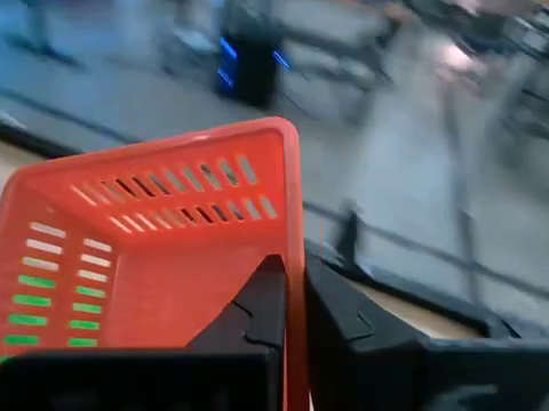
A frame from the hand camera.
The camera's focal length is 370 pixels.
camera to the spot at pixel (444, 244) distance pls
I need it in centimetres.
191.9

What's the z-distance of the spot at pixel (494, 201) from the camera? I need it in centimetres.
237.3

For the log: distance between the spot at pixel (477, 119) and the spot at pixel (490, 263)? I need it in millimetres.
1352

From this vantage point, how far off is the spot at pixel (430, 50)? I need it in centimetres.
297.2

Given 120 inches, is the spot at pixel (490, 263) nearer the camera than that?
yes

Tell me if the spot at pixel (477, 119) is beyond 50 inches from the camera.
yes

